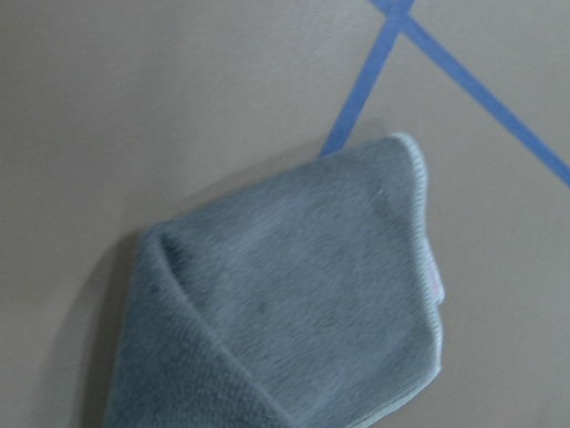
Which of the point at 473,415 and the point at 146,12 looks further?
the point at 473,415

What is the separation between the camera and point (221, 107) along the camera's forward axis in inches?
8.46

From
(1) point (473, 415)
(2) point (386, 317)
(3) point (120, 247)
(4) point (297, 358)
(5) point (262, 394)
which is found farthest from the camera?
(1) point (473, 415)

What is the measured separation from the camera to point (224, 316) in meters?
0.208

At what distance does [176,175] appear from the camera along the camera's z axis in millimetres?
206

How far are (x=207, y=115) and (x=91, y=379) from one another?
115 millimetres

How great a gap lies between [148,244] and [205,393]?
5.8cm

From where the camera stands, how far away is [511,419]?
0.314 m

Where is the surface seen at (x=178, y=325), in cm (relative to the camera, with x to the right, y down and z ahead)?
(-3.7, 3.9, 17.9)

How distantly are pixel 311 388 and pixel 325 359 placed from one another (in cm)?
1.4

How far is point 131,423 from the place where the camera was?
0.179 meters

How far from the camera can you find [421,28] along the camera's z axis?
26.5cm

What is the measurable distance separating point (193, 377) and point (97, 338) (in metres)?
0.046

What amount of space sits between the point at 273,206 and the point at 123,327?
0.078 metres

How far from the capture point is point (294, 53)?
23.1 cm

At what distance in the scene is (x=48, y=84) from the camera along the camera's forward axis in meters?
0.184

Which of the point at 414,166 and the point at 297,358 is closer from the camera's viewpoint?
the point at 297,358

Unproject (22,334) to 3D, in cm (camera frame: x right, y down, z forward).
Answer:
(-9.5, 4.4, 18.3)

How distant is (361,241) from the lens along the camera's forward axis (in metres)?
0.243

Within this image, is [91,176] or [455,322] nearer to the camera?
[91,176]

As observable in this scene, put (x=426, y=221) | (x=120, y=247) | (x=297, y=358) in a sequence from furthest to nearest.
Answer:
1. (x=426, y=221)
2. (x=297, y=358)
3. (x=120, y=247)

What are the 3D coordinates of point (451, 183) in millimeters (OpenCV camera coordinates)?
(89, -17, 280)

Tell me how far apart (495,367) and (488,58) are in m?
0.177
